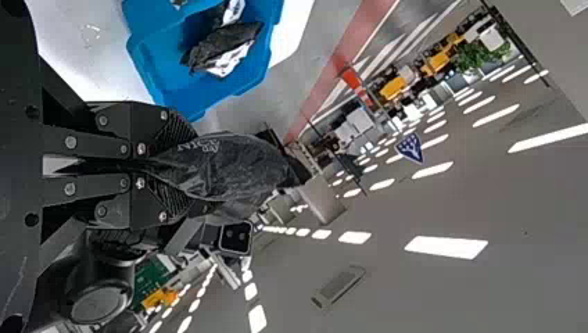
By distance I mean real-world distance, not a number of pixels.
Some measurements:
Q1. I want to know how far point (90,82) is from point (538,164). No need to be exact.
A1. around 4.8 m

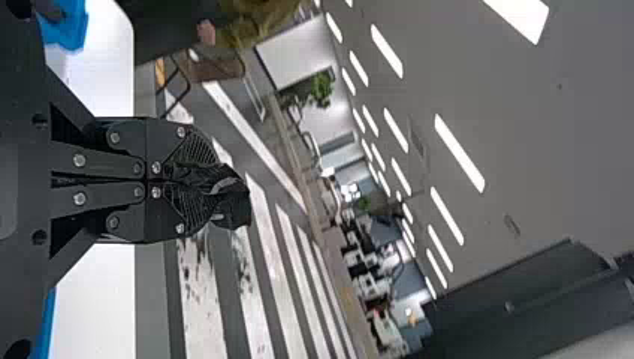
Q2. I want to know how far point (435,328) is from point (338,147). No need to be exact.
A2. around 8.3 m

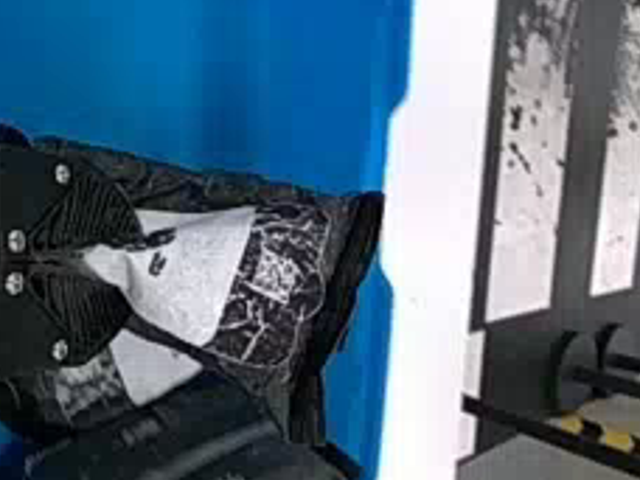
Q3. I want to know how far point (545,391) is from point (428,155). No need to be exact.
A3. around 2.1 m

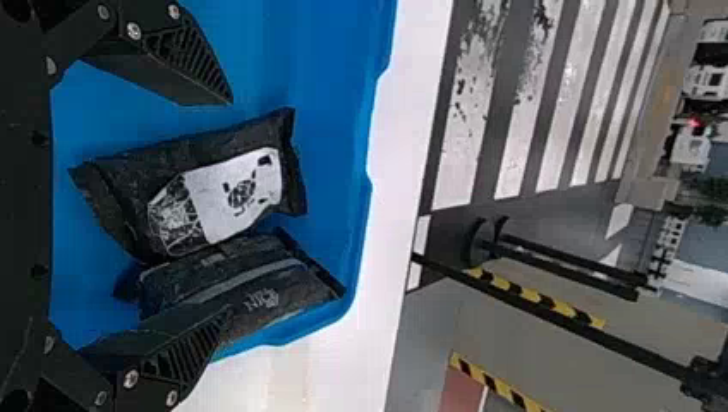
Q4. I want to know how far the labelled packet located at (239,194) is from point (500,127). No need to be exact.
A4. around 2.3 m

